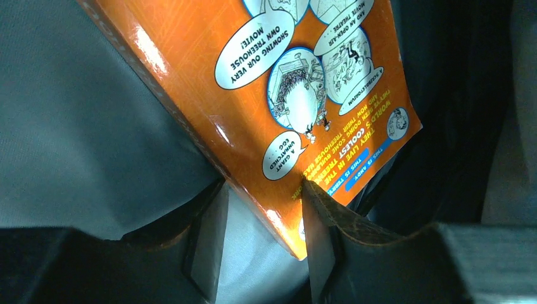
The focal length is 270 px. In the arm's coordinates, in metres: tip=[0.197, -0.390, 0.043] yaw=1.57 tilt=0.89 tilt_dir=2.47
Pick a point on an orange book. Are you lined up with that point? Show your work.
Orange book: at (273, 74)
Where the gripper would land if it went straight down: (262, 186)
Offset right in the picture ≈ -0.008 m (measured in the arm's xy plane; from this camera angle, the point appears right of the landing spot)
Offset up in the picture ≈ 0.058 m
Picture right, in the arm's axes = (cos(yaw), sin(yaw)) = (cos(1.57), sin(1.57)) = (0.001, 1.000)
Picture up, in the arm's axes = (-sin(yaw), cos(yaw)) = (-1.000, 0.001)
Move = offset right × picture right + offset up × picture up = -0.008 × (0.001, 1.000) + 0.058 × (-1.000, 0.001) = (-0.058, -0.008) m
New position = tip + move = (0.197, -0.390) + (-0.058, -0.008) = (0.139, -0.398) m
Length of the move = √((-0.058)² + (-0.008)²) = 0.059 m
Lined up (within 0.02 m)? 0.059 ≥ 0.02, so no
